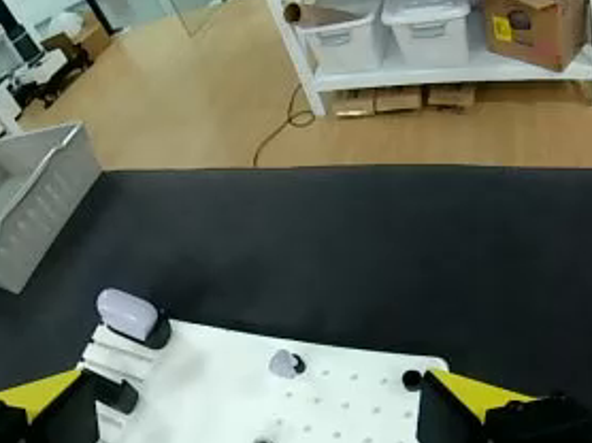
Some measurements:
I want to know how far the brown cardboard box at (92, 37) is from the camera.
It's 3.574 m away.
